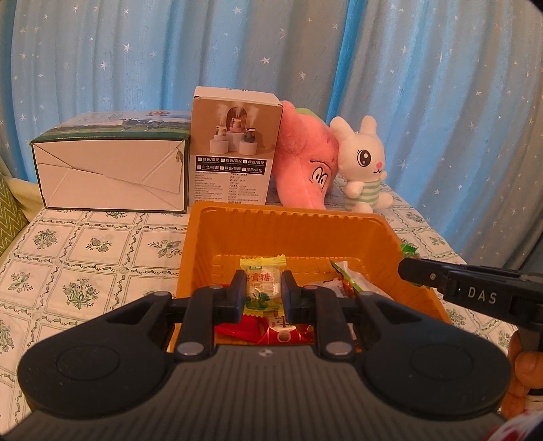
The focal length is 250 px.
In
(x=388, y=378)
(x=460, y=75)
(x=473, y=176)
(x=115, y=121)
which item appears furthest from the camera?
(x=473, y=176)

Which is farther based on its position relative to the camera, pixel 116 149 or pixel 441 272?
pixel 116 149

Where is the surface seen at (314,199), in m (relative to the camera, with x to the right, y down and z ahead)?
(0.077, -0.024, 0.396)

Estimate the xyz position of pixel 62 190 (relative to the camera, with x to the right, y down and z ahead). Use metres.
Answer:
(-0.334, -0.040, 0.318)

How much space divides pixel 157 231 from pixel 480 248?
125.2 cm

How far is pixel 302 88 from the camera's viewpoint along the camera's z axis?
0.530 meters

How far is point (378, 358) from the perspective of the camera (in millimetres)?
52

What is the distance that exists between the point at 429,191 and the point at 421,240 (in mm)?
414

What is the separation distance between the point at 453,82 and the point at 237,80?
653 millimetres

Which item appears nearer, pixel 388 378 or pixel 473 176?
pixel 388 378

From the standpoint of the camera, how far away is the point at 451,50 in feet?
1.562

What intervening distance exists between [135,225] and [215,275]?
0.506ft

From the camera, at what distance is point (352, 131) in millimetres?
411

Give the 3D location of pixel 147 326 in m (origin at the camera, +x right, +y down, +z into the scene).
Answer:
(-0.037, 0.035, 0.068)

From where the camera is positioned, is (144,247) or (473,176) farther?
(473,176)

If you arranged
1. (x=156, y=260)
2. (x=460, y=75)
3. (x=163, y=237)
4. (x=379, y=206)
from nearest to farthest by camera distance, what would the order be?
(x=156, y=260) → (x=163, y=237) → (x=379, y=206) → (x=460, y=75)

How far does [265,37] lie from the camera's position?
1.700 ft

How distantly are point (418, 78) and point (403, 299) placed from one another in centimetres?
63.7

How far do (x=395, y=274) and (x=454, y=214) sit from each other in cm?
68.1

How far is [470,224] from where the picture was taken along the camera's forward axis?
2.706 feet

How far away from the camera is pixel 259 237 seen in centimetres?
33.2

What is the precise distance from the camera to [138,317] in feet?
0.250

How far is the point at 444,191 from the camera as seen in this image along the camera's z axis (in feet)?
2.328
